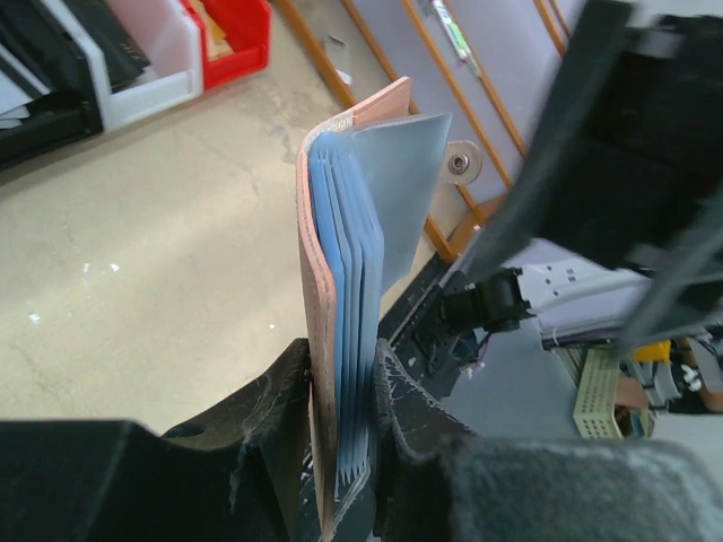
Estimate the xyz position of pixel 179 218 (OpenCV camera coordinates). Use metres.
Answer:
(-0.187, -0.056, 0.435)

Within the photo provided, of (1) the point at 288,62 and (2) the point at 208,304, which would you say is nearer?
(2) the point at 208,304

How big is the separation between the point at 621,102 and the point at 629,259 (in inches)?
2.57

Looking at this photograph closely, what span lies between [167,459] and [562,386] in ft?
3.491

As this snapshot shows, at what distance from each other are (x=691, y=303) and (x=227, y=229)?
41.4cm

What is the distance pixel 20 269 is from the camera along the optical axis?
0.330 meters

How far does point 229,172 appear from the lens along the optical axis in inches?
19.50

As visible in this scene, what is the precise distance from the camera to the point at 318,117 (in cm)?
63.3

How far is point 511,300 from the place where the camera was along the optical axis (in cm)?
60.1

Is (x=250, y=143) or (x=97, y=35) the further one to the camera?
(x=250, y=143)

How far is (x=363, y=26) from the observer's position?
76.3 centimetres

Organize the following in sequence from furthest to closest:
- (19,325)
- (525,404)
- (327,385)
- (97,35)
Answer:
(525,404) > (97,35) > (19,325) > (327,385)

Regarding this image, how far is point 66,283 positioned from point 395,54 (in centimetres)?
65.6

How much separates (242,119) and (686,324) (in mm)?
502

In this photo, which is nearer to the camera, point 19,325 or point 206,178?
point 19,325

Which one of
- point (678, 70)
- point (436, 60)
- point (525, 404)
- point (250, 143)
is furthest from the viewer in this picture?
point (525, 404)

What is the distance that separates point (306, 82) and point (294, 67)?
2.7cm

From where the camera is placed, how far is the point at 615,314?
88.4 centimetres

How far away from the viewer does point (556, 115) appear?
16.9cm

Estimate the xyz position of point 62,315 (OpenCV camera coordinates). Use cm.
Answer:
(-23.9, 3.2, 34.0)

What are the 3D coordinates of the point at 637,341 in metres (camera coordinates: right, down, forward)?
(0.079, 0.020, 0.128)

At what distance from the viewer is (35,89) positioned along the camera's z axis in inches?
13.90

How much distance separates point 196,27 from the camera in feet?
1.364
